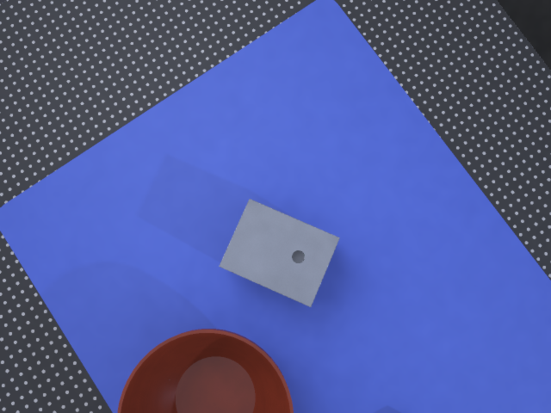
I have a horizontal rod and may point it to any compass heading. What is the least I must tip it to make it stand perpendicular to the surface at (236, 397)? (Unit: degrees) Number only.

90

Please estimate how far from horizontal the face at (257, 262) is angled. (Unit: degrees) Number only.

0

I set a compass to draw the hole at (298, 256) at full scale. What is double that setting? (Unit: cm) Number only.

1.0

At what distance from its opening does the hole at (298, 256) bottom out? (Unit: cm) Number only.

0.6

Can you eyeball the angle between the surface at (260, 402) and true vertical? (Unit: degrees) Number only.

46

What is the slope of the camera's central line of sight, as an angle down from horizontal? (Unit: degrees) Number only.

83

